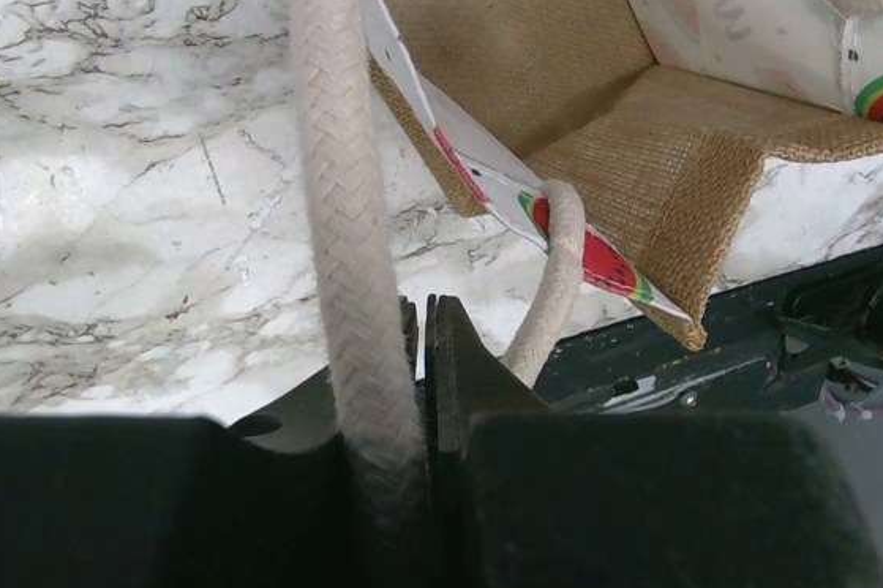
[request] With a tolerance of 0.03 meters, is the gripper pointed at the bag at 515,68?
[reply] no
[request] find the forward offset of the bag at 515,68 from the fingertips along the tool axis
Tell me briefly.
[reply] 0.167 meters.
